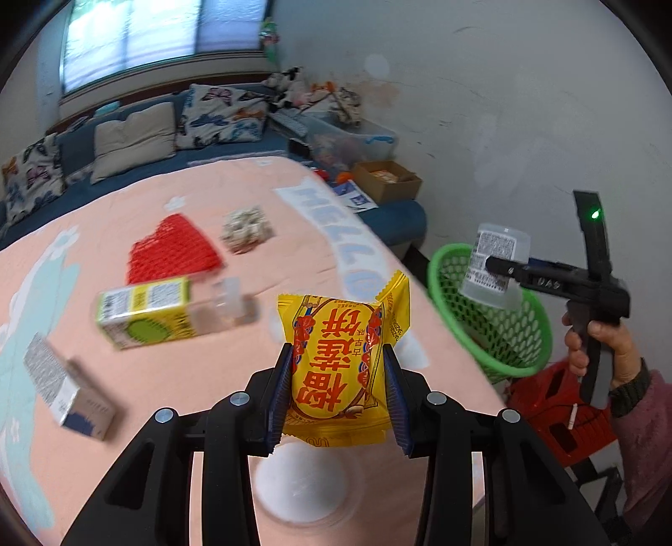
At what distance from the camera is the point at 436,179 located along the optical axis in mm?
1032

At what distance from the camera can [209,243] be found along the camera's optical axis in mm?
290

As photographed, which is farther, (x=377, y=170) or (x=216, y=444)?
(x=377, y=170)

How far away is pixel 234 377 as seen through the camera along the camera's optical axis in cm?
21.6

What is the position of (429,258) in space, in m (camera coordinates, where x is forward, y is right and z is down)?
(1.239, 0.473, -0.141)

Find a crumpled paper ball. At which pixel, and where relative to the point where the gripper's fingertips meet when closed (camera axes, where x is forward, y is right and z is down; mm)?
[247,225], offset (171, -108, -110)

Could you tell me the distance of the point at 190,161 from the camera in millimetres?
1154

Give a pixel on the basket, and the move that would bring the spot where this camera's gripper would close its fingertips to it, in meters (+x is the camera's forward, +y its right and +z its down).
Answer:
(517, 335), offset (0.285, 0.363, 0.064)

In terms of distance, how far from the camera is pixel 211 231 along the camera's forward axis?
0.338 meters

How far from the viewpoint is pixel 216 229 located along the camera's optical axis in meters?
0.342

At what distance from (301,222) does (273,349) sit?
0.702 ft

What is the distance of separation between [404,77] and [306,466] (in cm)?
139.8

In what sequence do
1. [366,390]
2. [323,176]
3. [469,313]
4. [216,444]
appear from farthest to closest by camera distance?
1. [323,176]
2. [469,313]
3. [366,390]
4. [216,444]

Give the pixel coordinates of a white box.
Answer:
[62, 388]

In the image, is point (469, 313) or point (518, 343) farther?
point (469, 313)

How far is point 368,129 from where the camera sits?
1.203 m

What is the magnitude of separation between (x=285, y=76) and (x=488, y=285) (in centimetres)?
191.6

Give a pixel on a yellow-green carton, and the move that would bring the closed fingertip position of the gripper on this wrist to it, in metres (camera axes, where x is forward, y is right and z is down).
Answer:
(145,313), offset (0.051, -0.166, -0.011)

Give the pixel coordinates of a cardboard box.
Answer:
(386, 181)

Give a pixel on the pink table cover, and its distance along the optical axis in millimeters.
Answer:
(176, 369), 205 millimeters

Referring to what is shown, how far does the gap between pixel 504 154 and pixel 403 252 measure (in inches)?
26.27

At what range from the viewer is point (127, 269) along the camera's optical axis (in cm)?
26.5

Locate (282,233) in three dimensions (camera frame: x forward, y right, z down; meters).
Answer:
(0.358, -0.075, -0.074)
